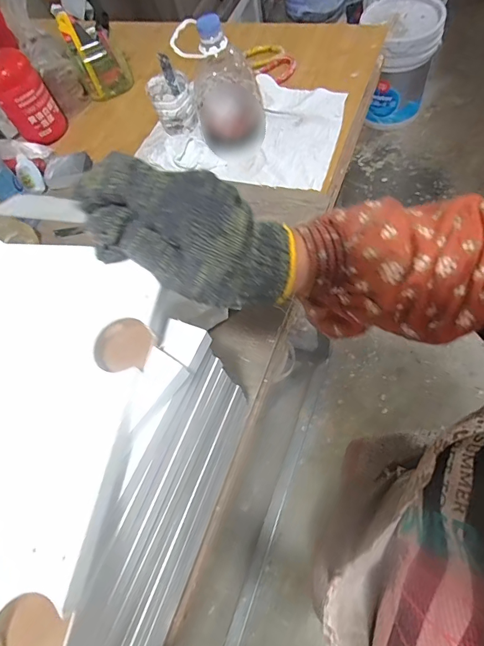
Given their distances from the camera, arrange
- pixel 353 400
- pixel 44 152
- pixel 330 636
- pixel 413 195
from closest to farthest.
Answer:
pixel 330 636
pixel 44 152
pixel 353 400
pixel 413 195

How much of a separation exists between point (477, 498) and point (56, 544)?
0.212 m

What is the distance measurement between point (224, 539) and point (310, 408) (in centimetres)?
44.7

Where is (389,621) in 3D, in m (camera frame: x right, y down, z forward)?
(0.082, 0.167, 0.221)

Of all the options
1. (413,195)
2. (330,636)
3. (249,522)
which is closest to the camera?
(330,636)

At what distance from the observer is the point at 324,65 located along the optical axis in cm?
70.9

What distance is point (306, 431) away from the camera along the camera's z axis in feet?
4.028

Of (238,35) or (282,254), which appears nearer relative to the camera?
(282,254)

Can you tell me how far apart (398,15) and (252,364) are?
5.873 feet

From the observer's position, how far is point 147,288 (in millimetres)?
240

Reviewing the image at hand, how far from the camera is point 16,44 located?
2.739ft

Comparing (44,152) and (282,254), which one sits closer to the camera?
(282,254)

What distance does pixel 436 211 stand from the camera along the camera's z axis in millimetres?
282

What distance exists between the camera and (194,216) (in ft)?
0.700

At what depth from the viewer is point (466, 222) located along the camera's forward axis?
0.273 m

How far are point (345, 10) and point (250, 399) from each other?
1.912 metres

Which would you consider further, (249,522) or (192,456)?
(249,522)

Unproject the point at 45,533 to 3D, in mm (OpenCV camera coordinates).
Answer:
(-94, 101, 190)

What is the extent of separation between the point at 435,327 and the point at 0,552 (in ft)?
0.978

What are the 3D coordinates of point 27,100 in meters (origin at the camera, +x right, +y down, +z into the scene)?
(-0.366, -0.380, 0.675)

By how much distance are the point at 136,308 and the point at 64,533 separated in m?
0.121

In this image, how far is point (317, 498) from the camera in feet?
3.867

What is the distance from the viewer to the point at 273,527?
44.84 inches
